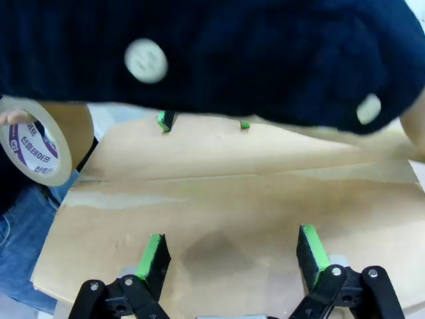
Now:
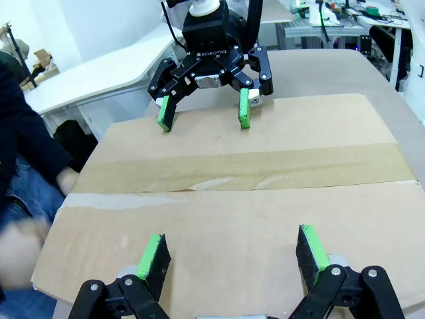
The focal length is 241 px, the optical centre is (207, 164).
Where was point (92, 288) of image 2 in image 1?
on the gripper
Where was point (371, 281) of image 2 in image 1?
on the gripper
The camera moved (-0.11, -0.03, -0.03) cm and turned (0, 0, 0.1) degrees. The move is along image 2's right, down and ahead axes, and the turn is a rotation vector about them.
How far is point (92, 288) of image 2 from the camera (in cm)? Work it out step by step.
In image 1: it moves with the camera, so can't triangulate
Depth ≈ 8.3 cm
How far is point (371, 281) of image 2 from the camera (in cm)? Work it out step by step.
In image 1: it moves with the camera, so can't triangulate
Depth ≈ 7.0 cm
